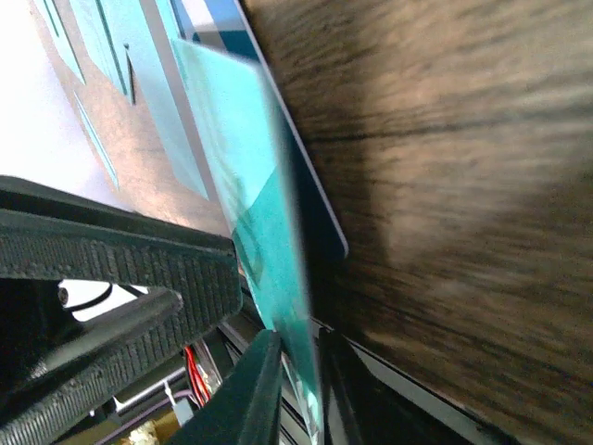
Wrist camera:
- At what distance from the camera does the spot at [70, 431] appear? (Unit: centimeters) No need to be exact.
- 21 centimeters.
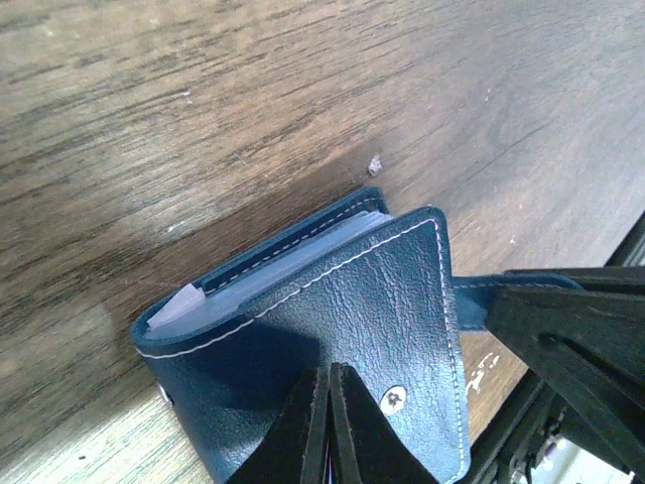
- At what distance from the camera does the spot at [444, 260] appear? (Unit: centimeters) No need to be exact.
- 11 centimeters.
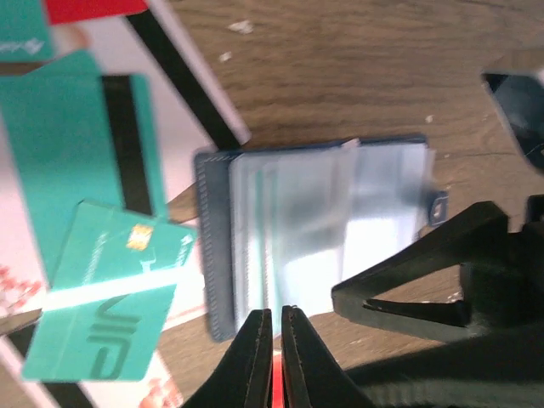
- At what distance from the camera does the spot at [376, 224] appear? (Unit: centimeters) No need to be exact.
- 21 centimeters.
